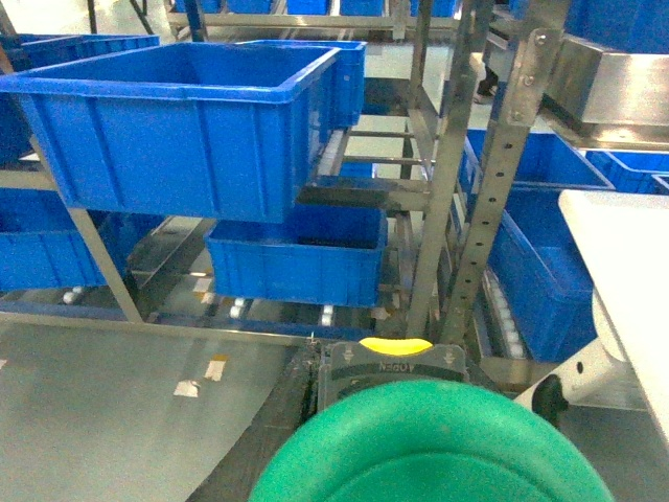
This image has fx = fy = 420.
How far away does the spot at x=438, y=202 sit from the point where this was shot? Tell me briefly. 70.0 cm from the camera.
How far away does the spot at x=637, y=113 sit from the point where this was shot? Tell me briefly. 46.4 cm from the camera.
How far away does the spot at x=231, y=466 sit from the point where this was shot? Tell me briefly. 6.3 cm from the camera.
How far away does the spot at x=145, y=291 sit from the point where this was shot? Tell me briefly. 102.6 cm from the camera.
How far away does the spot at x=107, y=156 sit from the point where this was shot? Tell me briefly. 52.9 cm from the camera.
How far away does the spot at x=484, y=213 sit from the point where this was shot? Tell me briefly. 74.9 cm from the camera.
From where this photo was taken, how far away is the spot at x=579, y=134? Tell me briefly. Approximately 52.3 cm.
